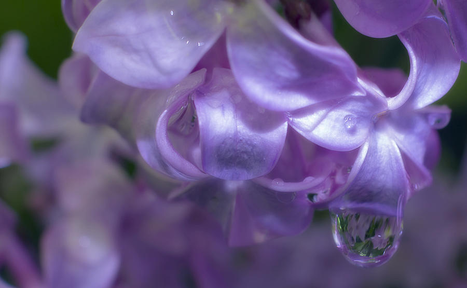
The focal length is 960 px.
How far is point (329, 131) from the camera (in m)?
0.048
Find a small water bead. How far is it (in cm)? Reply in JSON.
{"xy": [366, 237], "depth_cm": 5.1}
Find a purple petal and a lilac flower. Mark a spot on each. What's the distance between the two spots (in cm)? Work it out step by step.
Purple petal: at (251, 209), depth ≈ 5.4 cm
Lilac flower: at (206, 161), depth ≈ 4.8 cm
Difference across the image ≈ 0.4 cm
Depth difference = 5.4 − 4.8 = 0.6 cm
Straight-line distance = √(difference across the image² + depth difference²) = √(0.4² + 0.6²) = 0.7 cm
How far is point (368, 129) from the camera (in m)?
0.049
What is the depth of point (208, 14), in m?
0.048
